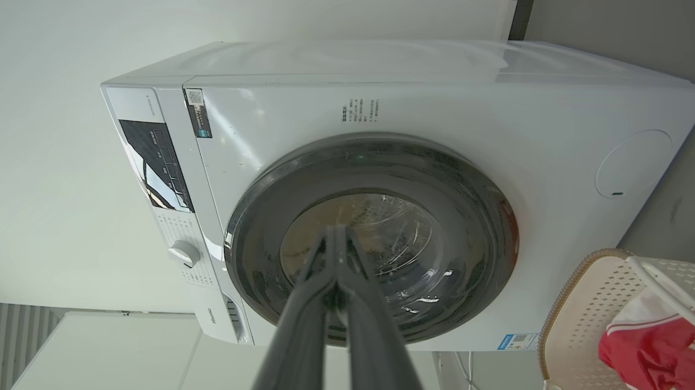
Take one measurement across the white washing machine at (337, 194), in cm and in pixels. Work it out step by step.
Physical size ≈ 80.8 cm
Edges: (145, 193), (647, 197)
Size in the image = √((647 − 145)² + (197 − 193)²) = 502 px
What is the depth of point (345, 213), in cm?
51.8
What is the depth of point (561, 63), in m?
0.483
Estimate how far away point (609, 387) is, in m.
0.494
